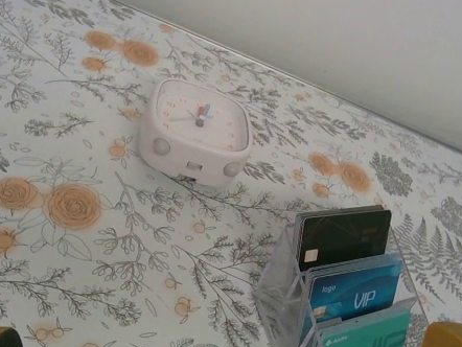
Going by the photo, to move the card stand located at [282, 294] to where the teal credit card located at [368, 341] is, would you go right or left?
Right

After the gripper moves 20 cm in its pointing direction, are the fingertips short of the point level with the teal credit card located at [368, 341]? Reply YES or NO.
NO

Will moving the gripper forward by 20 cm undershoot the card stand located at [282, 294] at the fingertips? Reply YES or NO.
NO

